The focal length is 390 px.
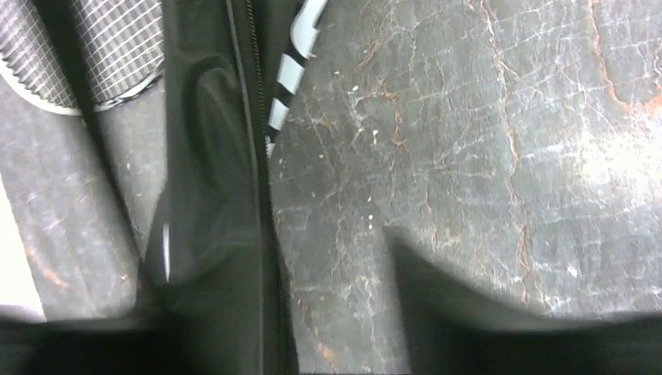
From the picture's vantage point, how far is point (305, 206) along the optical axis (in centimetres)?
29.6

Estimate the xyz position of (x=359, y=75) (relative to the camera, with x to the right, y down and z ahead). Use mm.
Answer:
(18, -72, 252)

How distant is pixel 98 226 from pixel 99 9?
0.202 m

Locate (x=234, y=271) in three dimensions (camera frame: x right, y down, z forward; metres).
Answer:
(-0.024, 0.021, 0.099)

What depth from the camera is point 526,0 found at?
0.685 ft

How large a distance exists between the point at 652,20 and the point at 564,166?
8.2 centimetres

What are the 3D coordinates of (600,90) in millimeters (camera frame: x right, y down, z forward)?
(145, -52, 210)

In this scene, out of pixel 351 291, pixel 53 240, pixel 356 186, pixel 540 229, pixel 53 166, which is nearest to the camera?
pixel 540 229

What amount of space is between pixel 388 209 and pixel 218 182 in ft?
0.424

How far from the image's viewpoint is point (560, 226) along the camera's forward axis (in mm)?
239

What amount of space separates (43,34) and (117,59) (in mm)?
79

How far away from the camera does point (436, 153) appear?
25.1 cm

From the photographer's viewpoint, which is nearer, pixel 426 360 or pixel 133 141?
pixel 426 360

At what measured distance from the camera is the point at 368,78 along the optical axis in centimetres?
25.0

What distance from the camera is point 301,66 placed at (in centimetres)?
26.1

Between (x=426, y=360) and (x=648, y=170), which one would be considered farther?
(x=648, y=170)

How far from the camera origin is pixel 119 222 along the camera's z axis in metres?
0.372

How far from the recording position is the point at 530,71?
21.9 cm

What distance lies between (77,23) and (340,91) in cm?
22.8

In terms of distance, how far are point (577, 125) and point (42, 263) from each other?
0.526m

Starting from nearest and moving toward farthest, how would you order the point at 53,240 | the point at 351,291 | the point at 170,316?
the point at 170,316 < the point at 351,291 < the point at 53,240

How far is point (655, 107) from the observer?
0.670ft

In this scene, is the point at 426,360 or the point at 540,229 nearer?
the point at 426,360
